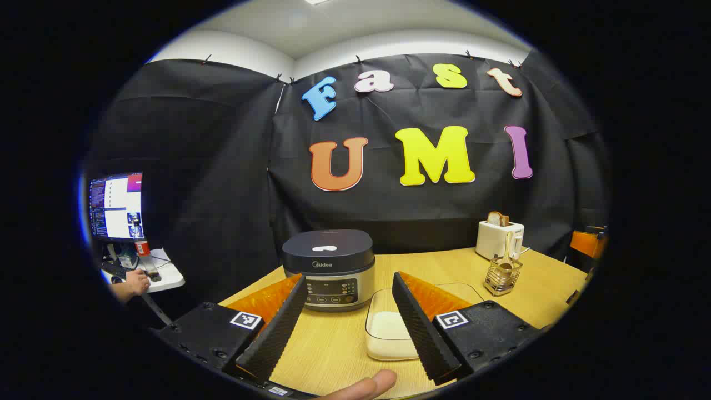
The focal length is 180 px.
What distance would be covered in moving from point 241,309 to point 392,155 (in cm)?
78.0

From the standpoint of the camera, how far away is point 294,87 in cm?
95.7

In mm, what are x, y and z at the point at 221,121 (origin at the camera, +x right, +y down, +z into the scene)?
(-733, -506, 667)

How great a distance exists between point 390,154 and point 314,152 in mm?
403

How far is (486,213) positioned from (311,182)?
0.847 meters

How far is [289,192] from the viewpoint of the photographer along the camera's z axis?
0.890m

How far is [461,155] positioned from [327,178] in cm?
63.2

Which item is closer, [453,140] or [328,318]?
[328,318]

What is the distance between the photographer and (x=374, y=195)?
774mm

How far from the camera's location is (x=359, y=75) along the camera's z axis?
793 millimetres

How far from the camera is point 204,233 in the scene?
2.018 ft

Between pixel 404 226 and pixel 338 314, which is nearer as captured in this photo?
pixel 338 314

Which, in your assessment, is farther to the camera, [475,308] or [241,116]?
[241,116]

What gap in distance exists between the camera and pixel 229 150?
2.410 feet

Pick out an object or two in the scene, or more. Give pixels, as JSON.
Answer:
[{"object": "bench", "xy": [333, 344]}]

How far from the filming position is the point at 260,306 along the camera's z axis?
0.083 metres

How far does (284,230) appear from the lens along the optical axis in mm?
937

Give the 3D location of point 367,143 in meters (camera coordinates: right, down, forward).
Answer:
(0.065, -0.316, 0.791)
